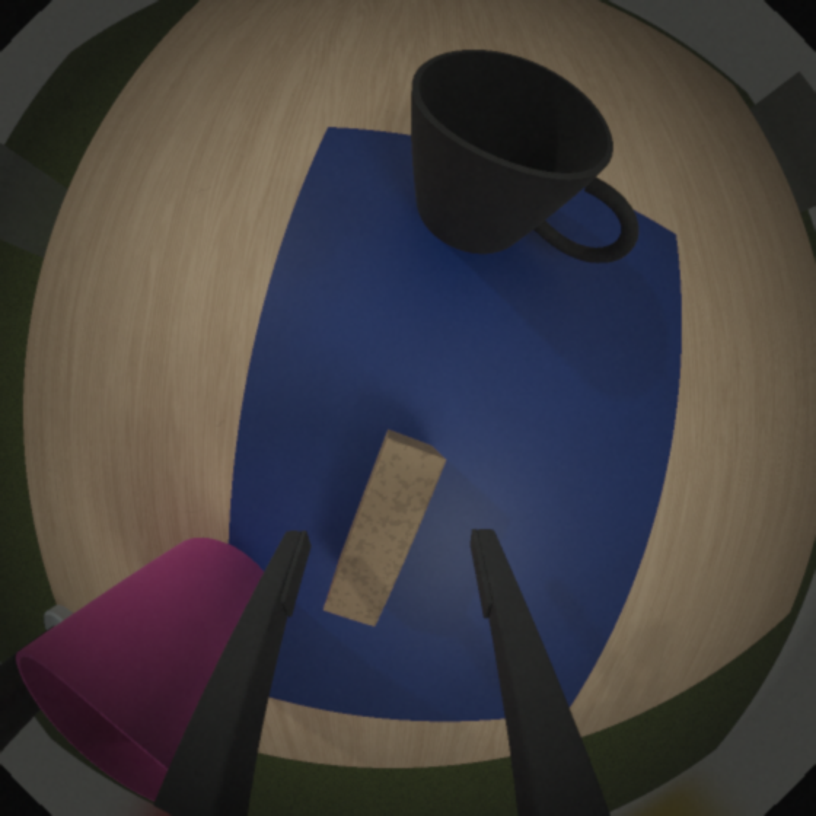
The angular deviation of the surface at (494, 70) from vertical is 3 deg.
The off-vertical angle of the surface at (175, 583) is 1 deg.
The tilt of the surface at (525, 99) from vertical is 5 deg.
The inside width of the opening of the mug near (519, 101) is 90 mm.
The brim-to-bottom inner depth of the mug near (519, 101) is 89 mm.
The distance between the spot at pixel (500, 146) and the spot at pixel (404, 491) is 218 mm.
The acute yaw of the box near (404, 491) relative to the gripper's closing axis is 67 deg.
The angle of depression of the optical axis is 87 deg.
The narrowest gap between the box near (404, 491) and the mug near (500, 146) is 113 mm.
